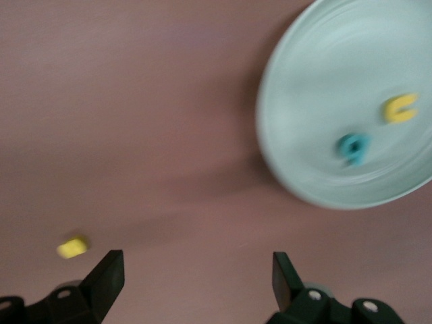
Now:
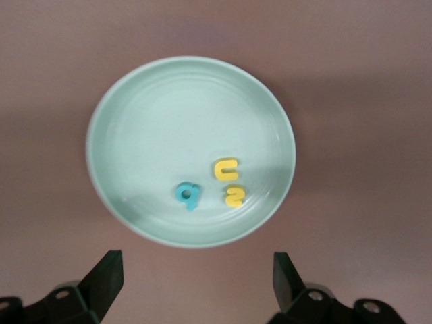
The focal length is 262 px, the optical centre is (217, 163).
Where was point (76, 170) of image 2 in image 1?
[229, 140]
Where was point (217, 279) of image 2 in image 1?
[377, 244]
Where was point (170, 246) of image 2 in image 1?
[327, 214]
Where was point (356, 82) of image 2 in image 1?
out of view
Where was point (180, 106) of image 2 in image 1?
[354, 40]
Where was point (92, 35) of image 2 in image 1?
out of view
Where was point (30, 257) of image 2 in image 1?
[173, 252]
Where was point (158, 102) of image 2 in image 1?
[330, 38]
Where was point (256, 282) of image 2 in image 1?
[420, 241]
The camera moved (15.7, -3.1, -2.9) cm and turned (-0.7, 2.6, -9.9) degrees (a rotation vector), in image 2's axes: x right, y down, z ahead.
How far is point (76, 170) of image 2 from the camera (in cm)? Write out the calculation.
In image 1: (229, 140)
Lens distortion: small
Without the rotation = (229, 140) rotated by (0.7, -2.6, 9.9) degrees = (221, 138)
Shift in x = 221 - 76 = 145 px
Pixels from centre = 221 - 217 = 4 px
Depth = (focal length · move right - pixels from centre · move ahead) / shift = (262 · 15.7 - 4 · (-2.9)) / 145 = (4113.4 - (-11.6)) / 145 = 4125 / 145 = 28.4 cm
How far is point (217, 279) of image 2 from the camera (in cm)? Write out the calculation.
In image 1: (377, 244)
Lens distortion: small
Without the rotation = (377, 244) rotated by (0.7, -2.6, 9.9) degrees = (345, 263)
Shift in x = 345 - 217 = 128 px
Pixels from centre = 345 - 217 = 128 px
Depth = (focal length · move right - pixels from centre · move ahead) / shift = (262 · 15.7 - 128 · (-2.9)) / 128 = (4113.4 - (-371.2)) / 128 = 4484.6 / 128 = 35.0 cm
